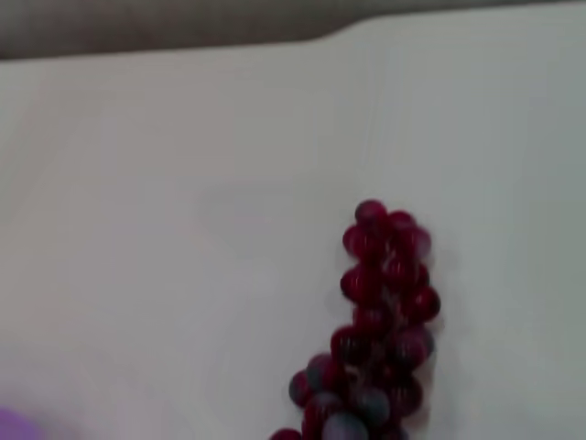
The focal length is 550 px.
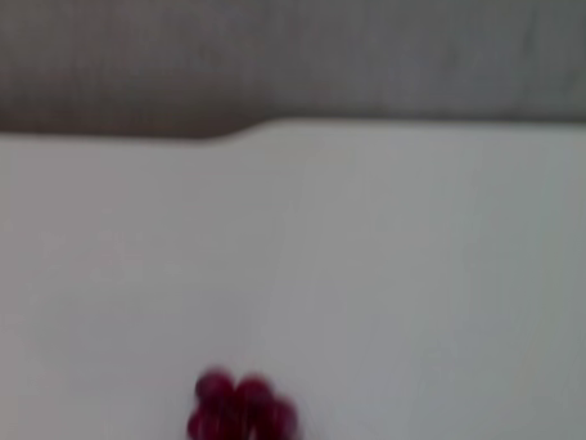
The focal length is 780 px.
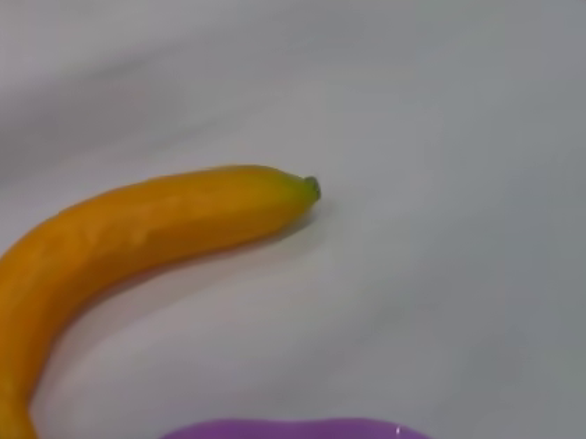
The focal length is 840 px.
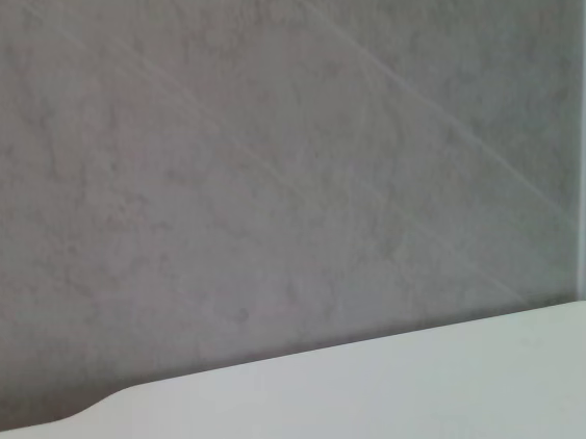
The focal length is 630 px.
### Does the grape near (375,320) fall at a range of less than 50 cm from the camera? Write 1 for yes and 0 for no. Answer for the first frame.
1

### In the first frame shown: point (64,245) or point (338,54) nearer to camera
Point (64,245)

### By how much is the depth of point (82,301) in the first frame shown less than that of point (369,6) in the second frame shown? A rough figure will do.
11 cm

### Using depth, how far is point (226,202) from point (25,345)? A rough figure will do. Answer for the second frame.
About 13 cm

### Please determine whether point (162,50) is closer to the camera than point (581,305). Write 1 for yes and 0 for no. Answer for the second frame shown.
0

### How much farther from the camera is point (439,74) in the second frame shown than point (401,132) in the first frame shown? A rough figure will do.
11 cm

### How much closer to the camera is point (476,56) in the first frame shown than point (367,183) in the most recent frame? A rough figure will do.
7 cm

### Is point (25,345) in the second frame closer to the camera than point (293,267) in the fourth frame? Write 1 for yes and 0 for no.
1

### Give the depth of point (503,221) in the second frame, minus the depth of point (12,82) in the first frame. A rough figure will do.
-7 cm

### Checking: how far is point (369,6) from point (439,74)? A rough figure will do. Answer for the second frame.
About 6 cm

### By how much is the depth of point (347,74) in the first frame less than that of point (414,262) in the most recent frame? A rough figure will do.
8 cm

